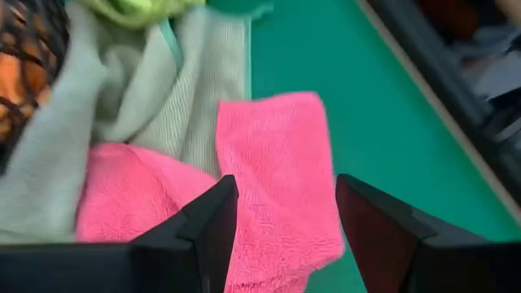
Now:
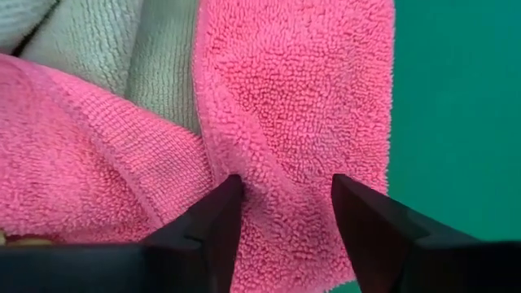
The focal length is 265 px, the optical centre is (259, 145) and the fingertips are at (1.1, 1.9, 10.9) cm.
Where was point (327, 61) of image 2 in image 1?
[288, 136]
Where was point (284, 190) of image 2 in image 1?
[272, 209]
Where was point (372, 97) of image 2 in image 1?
[318, 153]
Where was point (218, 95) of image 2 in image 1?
[229, 157]
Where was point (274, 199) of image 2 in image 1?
[267, 215]
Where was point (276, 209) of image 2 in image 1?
[269, 221]
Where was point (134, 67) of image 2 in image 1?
[186, 145]
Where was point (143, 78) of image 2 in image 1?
[190, 150]
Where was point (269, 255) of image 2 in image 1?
[266, 250]
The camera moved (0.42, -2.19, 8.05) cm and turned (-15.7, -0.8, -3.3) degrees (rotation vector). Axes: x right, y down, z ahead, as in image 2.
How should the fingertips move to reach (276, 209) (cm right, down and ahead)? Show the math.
Match in image 1: (269, 221)
Lens distortion: small
With the camera's turn undone = (269, 221) rotated by (15.7, 0.8, 3.3) degrees = (270, 147)
Parallax in y = 147 − 209 = -62 px
Pixels from centre = 147 − 145 = 2 px
Depth = (focal length × move down − pixels from centre × move ahead) / parallax = (265 × (-2.19) − 2 × 8.05) / (-62) = (-580.35 − 16.1) / (-62) = -596.45 / (-62) = 9.6 cm
Right of the camera = (x − centre x) × depth / focal length = (276 − 259) × 9.6 / 265 = 0.6 cm
Down from the camera = (y − centre y) × depth / focal length = (209 − 145) × 9.6 / 265 = 2.3 cm
Offset = (right, down, depth) − fingertips = (0.6, 2.3, 9.6) − (1.1, 1.9, 10.9) = (-0.5, 0.4, -1.3) cm
Would closing now pinch that exact spot? yes
